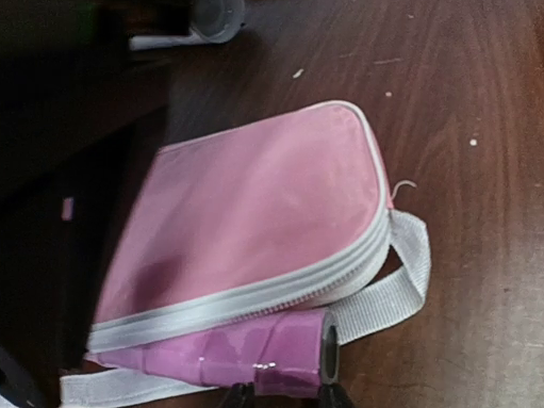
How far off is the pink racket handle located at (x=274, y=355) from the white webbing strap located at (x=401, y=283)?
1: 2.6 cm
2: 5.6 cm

2

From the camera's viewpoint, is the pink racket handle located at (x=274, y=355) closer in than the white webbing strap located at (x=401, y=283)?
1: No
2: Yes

2

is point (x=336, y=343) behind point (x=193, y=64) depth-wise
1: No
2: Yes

1

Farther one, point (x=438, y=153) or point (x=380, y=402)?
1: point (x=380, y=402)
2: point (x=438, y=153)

2

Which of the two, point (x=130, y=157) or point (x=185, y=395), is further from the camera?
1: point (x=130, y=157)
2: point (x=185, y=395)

2

